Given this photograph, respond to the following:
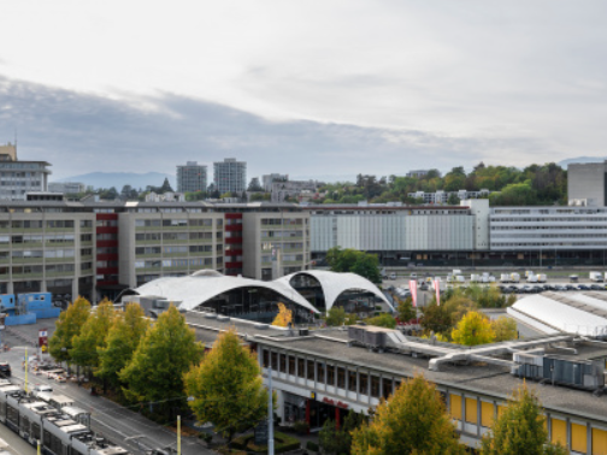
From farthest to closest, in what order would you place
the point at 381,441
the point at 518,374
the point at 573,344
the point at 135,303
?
the point at 135,303 > the point at 573,344 > the point at 518,374 > the point at 381,441

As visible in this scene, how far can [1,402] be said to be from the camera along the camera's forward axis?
49.6 meters

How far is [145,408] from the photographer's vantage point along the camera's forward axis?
164ft

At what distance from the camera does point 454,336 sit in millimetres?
57488

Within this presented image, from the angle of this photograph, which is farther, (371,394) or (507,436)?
(371,394)

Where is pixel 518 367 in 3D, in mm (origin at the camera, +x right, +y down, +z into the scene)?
(9992, 6529, 34302)

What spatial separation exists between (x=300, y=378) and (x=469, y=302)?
37187mm

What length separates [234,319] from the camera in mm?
62787

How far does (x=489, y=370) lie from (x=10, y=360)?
2045 inches

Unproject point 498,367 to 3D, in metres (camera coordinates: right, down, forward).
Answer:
(9.70, 7.00, 36.86)

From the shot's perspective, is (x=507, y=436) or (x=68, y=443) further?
(x=68, y=443)

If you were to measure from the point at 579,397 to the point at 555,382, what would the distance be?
236cm

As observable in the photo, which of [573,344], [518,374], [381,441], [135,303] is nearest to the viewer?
[381,441]

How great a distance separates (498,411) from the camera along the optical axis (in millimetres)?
30567

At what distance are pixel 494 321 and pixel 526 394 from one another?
132 ft

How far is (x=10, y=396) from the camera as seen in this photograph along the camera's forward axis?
4814 centimetres

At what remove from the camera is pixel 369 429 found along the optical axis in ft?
92.4

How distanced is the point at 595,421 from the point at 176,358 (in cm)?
2683

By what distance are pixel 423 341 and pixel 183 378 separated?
49.3 ft

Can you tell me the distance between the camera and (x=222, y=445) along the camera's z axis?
4307cm

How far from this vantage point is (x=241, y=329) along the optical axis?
55.8 m

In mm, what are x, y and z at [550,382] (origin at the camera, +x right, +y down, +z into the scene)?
(10996, 6886, 32698)

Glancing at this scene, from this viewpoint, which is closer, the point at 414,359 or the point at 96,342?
the point at 414,359
